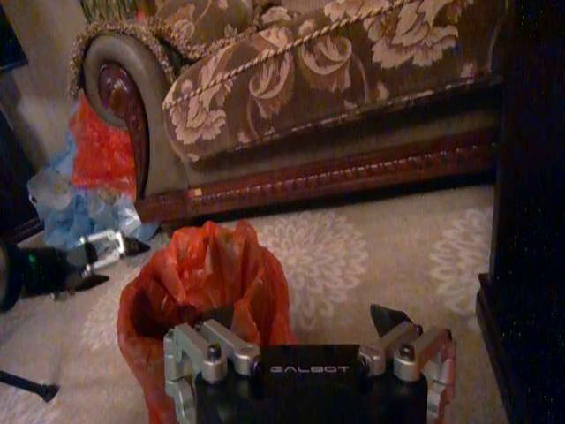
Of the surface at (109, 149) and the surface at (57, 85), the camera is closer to the surface at (109, 149).
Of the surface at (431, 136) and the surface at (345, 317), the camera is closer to the surface at (345, 317).
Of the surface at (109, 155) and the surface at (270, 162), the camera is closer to the surface at (270, 162).
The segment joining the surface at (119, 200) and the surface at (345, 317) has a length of 1.05 m.
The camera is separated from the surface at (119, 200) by 1.23 m.
